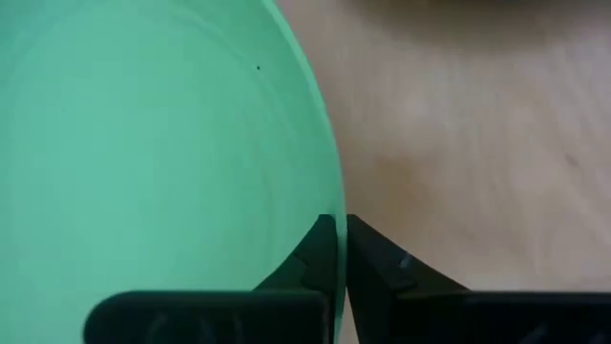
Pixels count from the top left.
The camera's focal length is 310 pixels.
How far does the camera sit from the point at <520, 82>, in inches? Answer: 4.8 in
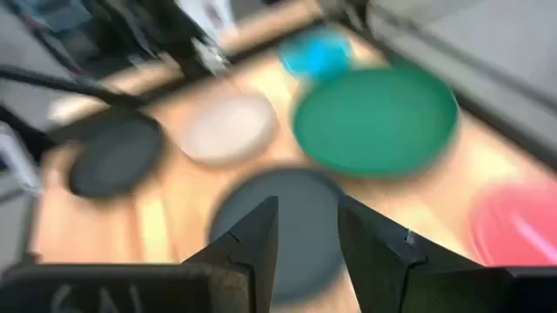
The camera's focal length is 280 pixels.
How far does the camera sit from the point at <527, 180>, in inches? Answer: 13.5 in
